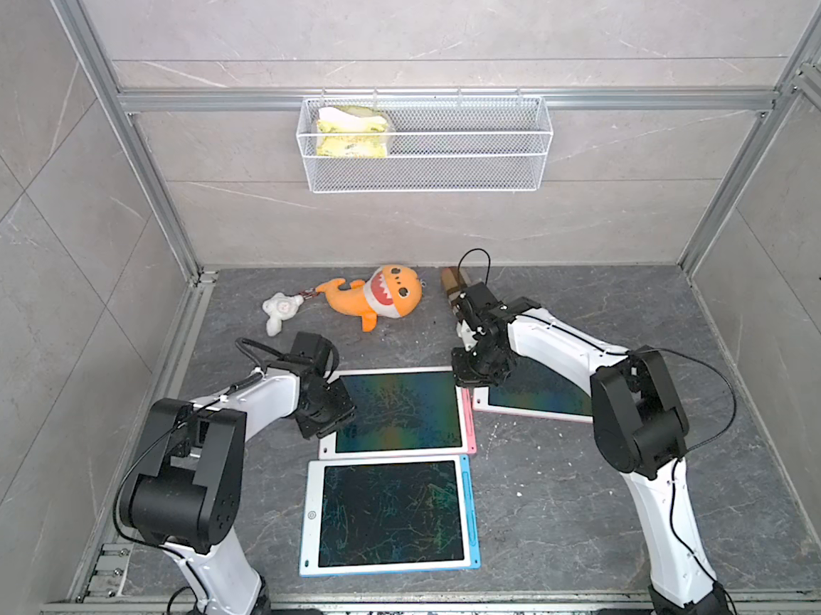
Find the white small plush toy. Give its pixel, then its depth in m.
(279, 308), 1.100 m
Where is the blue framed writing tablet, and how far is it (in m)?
(367, 515), 0.860 m
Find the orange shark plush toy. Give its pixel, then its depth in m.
(390, 291), 1.071 m
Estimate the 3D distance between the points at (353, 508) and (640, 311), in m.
0.744
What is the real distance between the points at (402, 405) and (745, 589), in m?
0.621
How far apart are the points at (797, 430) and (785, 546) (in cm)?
21.0
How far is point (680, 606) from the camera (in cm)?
64.3
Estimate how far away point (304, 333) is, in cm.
80.6
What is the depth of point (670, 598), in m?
0.646
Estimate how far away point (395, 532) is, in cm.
84.7
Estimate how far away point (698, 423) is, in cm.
98.1
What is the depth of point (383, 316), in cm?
110.4
